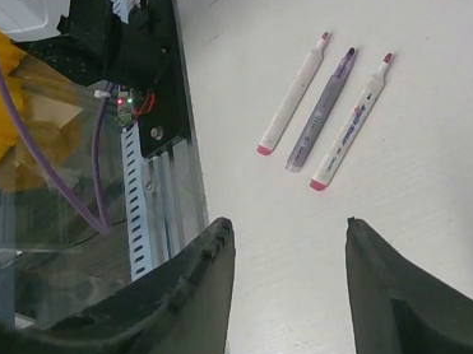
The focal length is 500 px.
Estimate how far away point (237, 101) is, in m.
0.452
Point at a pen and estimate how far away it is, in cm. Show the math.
Position in the image: (337, 80)
Edges: (290, 171), (354, 48)
Size in the image = √((354 - 290)² + (171 - 48)²) = 139 px
Real size ≈ 10.5 cm
Depth = focal length × real size / size in the image = 500 × 10.5 / 139 = 37.8 cm
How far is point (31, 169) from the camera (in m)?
0.721
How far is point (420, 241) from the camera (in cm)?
31.9
